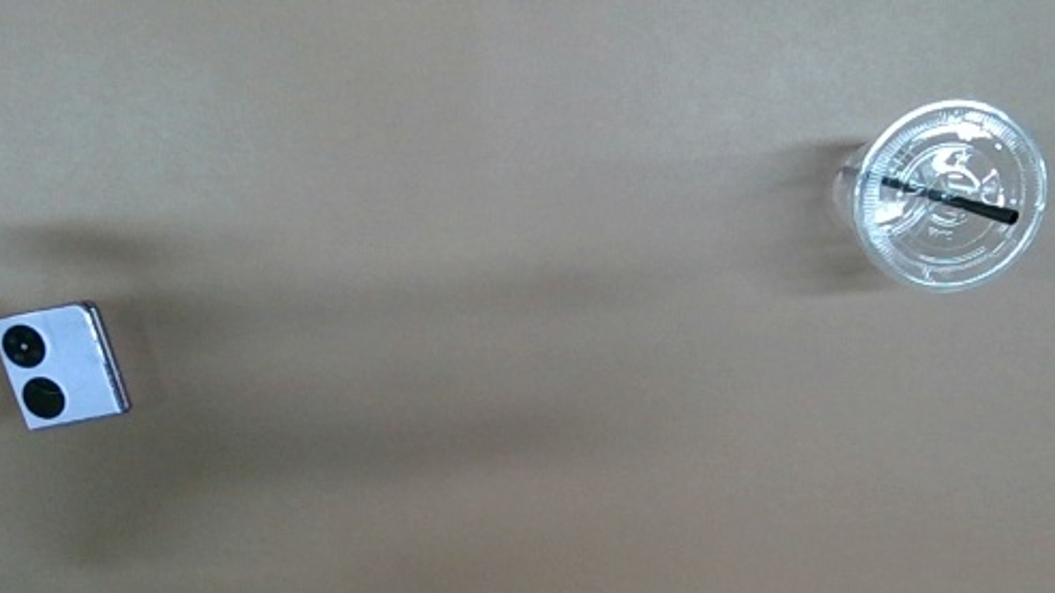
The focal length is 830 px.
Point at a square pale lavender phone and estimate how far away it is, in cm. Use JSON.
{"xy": [60, 367], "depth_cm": 59.6}
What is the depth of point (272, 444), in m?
0.620
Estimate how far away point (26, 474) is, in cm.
63.7
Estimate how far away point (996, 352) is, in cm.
57.8
